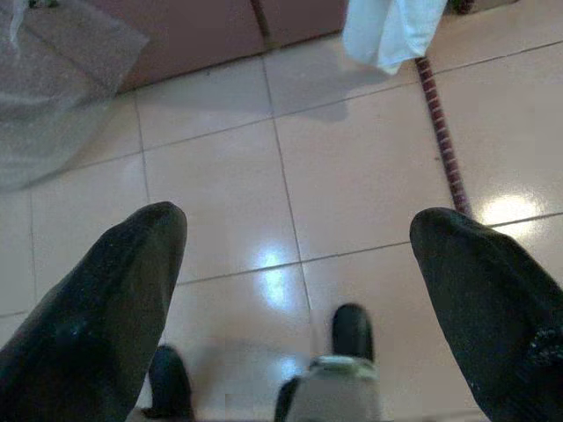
Depth check: which is nearer the camera, point 355,336 or point 45,266? Reply in plain English.
point 355,336

Between point 355,336 and point 296,123, how far is it? Reply in plain English.
Straight line: 42.4 cm.

What depth would a depth sensor at the camera report for point 296,123? Reply in plain English.
Around 72.1 cm.

the camera and point 251,360 more than 200 cm apart?
No.

What is the distance between the camera and point 373,23? Reply in plain English.
Roughly 45.5 cm.

